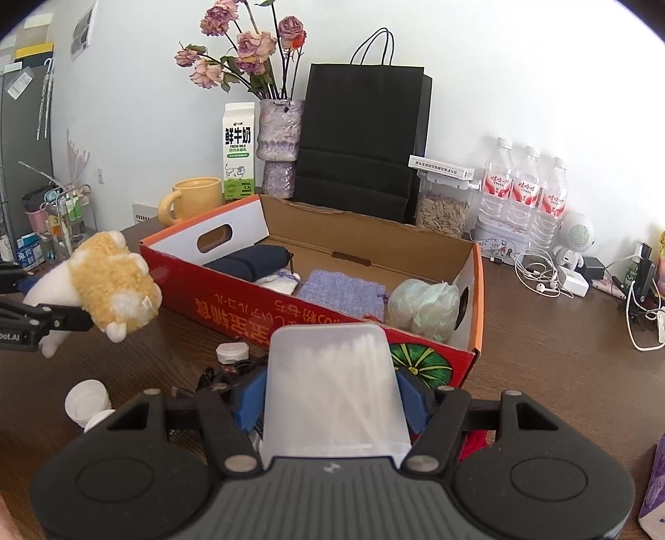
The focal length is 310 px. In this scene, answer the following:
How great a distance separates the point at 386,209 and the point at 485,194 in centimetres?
20.8

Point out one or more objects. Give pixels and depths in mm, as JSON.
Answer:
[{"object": "swab pack", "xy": [332, 381], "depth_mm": 117}]

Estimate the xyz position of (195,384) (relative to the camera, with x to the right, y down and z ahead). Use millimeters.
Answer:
(-111, 69, 226)

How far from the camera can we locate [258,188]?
0.77 metres

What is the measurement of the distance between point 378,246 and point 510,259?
279mm

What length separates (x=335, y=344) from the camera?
0.13 m

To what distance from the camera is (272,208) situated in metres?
0.46

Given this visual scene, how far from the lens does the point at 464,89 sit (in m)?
0.49

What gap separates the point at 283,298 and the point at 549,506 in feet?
0.66

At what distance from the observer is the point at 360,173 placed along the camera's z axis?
0.58m

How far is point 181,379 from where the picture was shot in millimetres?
229

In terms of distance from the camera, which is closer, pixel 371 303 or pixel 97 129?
pixel 371 303

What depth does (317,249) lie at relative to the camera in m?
0.46

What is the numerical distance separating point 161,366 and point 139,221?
128.5 centimetres

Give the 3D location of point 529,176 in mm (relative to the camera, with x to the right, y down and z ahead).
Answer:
(391, -247, 492)

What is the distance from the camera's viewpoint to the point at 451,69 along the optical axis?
481mm

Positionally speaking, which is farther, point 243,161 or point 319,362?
point 243,161

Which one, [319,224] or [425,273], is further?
[319,224]
